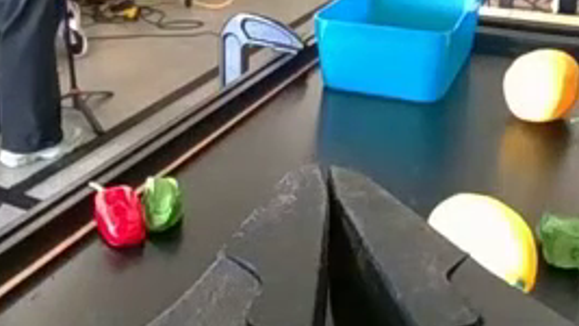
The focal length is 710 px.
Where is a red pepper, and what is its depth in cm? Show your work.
Pixel: (120, 216)
Endpoints: (115, 187), (125, 249)
Span in pixels = sqrt((125 - 115)^2 + (249 - 187)^2) = 63 px
True span ≈ 3.6 cm
Distance = focal length * true span / span in pixels = 710 * 3.6 / 63 = 40.6 cm
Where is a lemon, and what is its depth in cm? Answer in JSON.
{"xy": [475, 222], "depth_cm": 34.0}
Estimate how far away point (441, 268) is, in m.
0.071
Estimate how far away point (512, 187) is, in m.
0.458
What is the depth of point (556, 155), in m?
0.499
